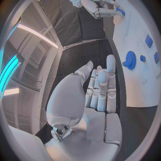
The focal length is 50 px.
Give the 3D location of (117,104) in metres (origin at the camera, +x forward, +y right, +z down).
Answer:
(0.488, 0.505, 0.266)

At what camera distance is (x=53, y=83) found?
1.038 meters

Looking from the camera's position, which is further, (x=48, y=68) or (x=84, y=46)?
(x=48, y=68)

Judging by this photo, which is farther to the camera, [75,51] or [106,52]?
[75,51]

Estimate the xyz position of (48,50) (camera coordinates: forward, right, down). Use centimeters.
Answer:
(195.2, -184.3, -137.2)

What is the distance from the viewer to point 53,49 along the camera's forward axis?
176.5 cm

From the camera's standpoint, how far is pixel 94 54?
33.14 inches

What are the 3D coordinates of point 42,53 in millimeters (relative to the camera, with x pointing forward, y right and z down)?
(1487, -1744, -985)

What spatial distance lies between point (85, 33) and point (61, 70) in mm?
937

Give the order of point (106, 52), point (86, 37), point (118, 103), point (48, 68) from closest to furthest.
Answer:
1. point (118, 103)
2. point (106, 52)
3. point (86, 37)
4. point (48, 68)

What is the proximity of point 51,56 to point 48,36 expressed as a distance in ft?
4.062

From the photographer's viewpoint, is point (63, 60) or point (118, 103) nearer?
point (118, 103)

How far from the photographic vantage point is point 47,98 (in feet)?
3.176

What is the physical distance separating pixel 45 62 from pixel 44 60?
299 millimetres

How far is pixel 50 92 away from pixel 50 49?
2051 mm

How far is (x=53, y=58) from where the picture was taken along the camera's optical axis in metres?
1.505

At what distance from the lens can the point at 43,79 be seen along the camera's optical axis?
4.185ft

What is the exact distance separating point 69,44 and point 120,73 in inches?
56.20

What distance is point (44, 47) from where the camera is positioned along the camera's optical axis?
5.465 feet

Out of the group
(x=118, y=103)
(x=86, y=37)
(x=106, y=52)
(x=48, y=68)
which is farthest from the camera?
(x=48, y=68)

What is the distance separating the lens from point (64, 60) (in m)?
1.146

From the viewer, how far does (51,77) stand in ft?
3.818

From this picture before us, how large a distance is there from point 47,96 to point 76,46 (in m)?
1.343
